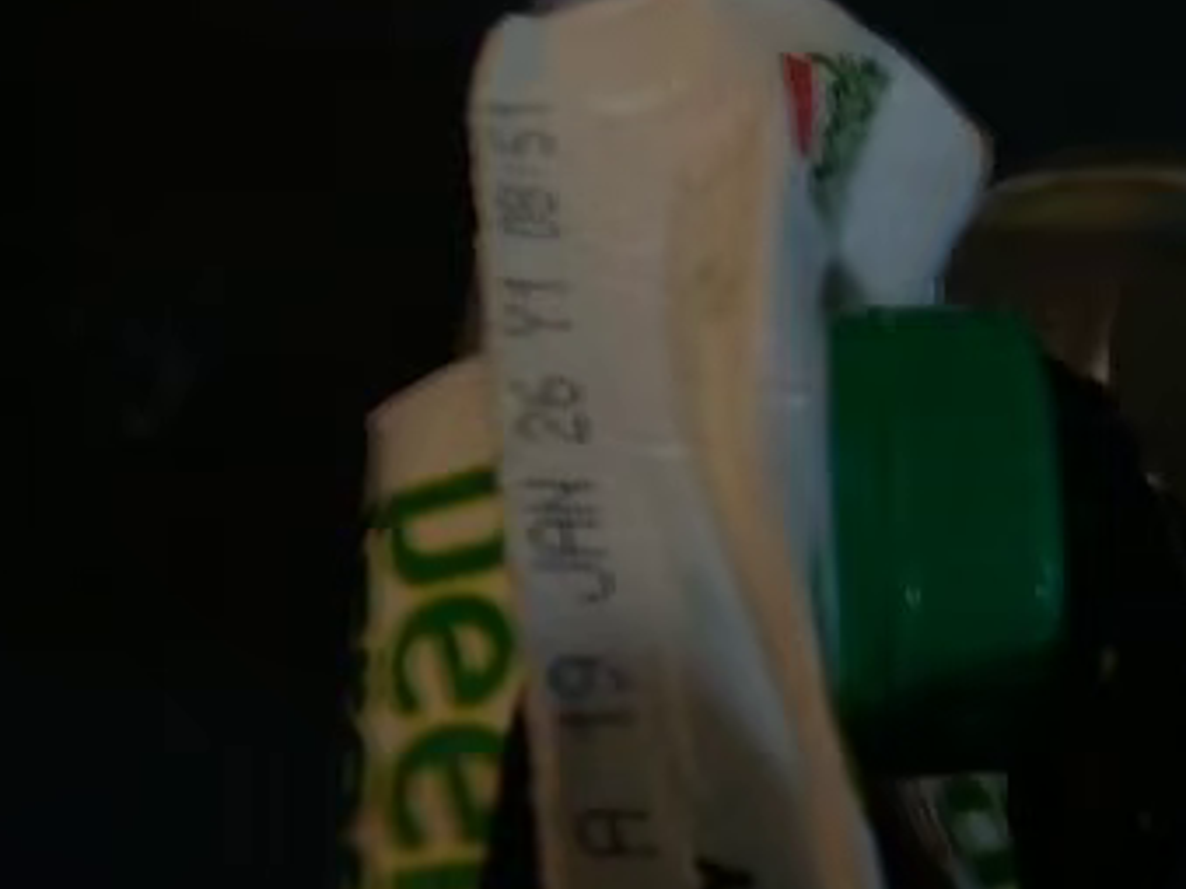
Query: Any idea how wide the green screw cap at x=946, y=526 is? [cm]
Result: 1.3 cm
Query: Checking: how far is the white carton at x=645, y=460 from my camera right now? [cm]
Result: 7.5 cm
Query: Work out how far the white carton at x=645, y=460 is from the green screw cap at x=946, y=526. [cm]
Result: 1.7 cm
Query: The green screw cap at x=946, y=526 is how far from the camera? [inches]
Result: 3.0 in
